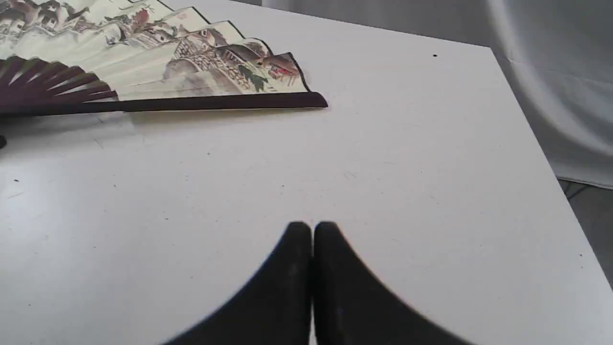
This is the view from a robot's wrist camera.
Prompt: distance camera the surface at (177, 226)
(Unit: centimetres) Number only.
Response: 31.6

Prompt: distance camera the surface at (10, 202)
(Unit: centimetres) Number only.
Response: 31.0

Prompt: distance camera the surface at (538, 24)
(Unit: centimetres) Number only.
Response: 135.7

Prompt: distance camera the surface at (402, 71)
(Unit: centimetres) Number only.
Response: 55.1

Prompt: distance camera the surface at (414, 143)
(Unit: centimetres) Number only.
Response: 43.8

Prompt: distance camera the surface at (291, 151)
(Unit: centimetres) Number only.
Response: 40.0

